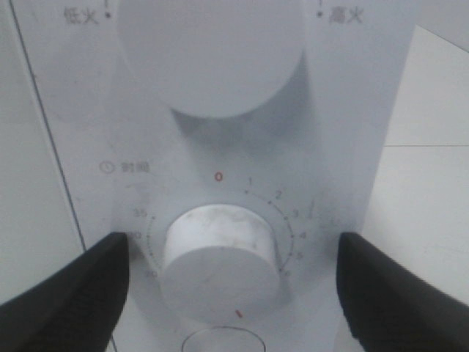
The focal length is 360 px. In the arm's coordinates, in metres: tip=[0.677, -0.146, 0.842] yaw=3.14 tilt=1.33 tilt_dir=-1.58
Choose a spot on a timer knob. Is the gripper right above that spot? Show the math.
Timer knob: at (220, 253)
Going straight down, the gripper lands at: (234, 257)
Offset right in the picture ≈ -0.005 m
Offset up in the picture ≈ -0.011 m
Picture right, in the arm's axes = (cos(yaw), sin(yaw)) = (cos(3.14), sin(3.14)) = (-1.000, 0.002)
Picture up, in the arm's axes = (-sin(yaw), cos(yaw)) = (-0.002, -1.000)
Move = offset right * picture right + offset up * picture up = -0.005 * (-1.000, 0.002) + (-0.011) * (-0.002, -1.000) = (0.005, 0.011) m
Target = tip + move = (0.677, -0.146) + (0.005, 0.011) = (0.682, -0.135) m
Distance to move = sqrt(0.005^2 + 0.011^2) = 0.012 m
Lined up (within 0.02 m)? 0.012 < 0.02, so yes
